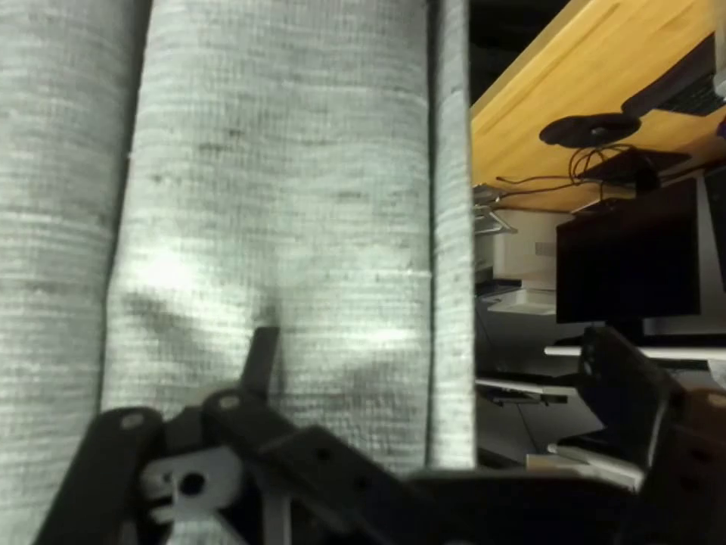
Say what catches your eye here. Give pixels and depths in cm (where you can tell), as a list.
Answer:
- wooden desk (531, 139): 163.1 cm
- curtain (287, 151)
- dark monitor (628, 258): 173.5 cm

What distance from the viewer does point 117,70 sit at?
0.186 metres

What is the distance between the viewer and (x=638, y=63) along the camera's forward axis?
1.218m

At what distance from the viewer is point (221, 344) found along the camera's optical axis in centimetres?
15.9

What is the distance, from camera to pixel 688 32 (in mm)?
1103

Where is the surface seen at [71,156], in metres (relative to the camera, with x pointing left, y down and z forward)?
(0.092, -0.036, 0.168)

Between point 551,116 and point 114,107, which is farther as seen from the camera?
point 551,116

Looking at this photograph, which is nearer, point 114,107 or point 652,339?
point 114,107

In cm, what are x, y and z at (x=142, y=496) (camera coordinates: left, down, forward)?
(3.8, 3.9, 9.3)

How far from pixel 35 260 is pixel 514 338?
245.8 centimetres

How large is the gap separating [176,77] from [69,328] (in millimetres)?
85

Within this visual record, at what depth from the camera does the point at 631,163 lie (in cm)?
172.8

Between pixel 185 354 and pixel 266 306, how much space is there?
0.027 metres

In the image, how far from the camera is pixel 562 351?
6.206 feet

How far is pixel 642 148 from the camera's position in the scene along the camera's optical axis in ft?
5.340

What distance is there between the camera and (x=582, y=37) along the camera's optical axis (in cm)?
112.7

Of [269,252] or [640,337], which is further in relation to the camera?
[640,337]

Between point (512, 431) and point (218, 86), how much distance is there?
264.9cm
